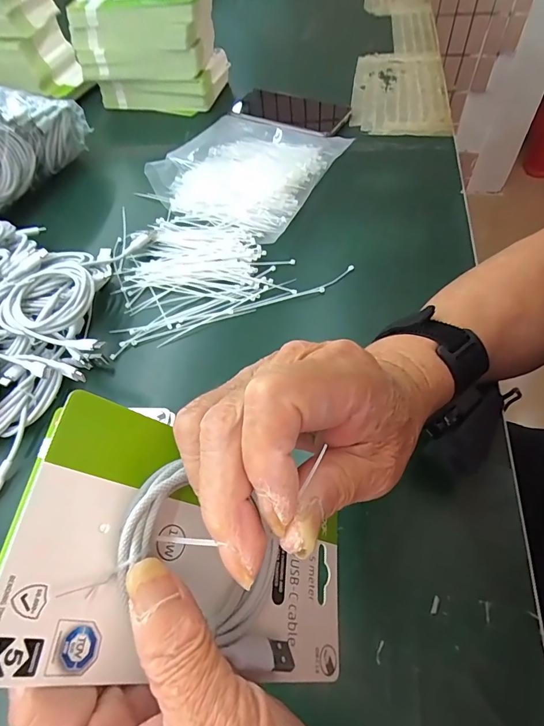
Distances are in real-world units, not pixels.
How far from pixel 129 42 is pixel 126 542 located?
61.4 cm

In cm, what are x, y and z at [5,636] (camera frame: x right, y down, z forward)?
(-8.4, 8.6, 12.8)

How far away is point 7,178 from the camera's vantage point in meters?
0.447

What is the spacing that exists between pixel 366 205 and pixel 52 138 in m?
0.375

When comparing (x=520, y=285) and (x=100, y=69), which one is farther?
(x=100, y=69)

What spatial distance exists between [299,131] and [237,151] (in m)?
0.089

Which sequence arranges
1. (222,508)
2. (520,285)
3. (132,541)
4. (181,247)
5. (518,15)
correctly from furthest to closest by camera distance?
1. (518,15)
2. (181,247)
3. (520,285)
4. (132,541)
5. (222,508)

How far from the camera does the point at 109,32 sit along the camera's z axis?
515 mm

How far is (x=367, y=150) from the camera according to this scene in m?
0.505

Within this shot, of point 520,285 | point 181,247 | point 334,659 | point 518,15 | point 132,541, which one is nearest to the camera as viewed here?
point 132,541

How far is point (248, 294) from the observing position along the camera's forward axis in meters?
0.393

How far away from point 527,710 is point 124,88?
762 mm

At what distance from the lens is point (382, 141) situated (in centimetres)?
51.2

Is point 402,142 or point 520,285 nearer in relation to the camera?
point 520,285

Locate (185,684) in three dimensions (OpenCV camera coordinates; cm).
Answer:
(-2.7, 10.1, 12.9)

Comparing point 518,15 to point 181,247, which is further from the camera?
point 518,15

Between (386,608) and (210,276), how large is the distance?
0.312 metres

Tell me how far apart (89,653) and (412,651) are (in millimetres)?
186

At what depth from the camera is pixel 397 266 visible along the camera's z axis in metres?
0.404

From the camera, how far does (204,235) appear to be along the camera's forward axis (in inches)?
17.24

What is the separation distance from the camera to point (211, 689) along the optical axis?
12.9cm

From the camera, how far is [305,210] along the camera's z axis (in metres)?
0.446

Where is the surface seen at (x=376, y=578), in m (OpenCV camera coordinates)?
(0.065, 0.135, 0.256)
